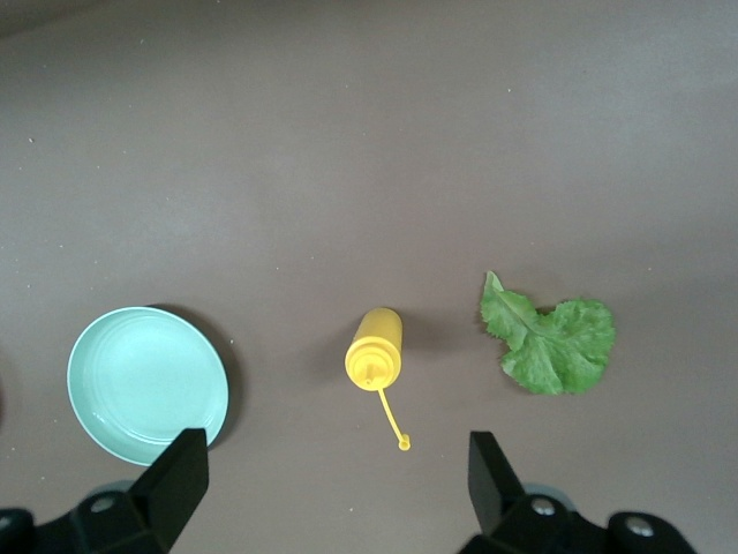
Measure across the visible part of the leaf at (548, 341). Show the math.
Real span ≈ 14.2 cm
Edges: (486, 325), (608, 358)
Span in pixels = √((608 - 486)² + (358 - 325)²) = 126 px
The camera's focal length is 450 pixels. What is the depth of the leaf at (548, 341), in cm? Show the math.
Distance from the camera = focal length · real span / span in pixels = 450 · 14.2 / 126 = 50.7 cm
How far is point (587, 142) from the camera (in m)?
0.468
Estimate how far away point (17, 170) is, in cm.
52.6
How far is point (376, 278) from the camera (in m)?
0.508
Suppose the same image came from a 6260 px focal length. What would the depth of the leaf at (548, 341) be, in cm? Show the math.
Distance from the camera = focal length · real span / span in pixels = 6260 · 14.2 / 126 = 705.5 cm
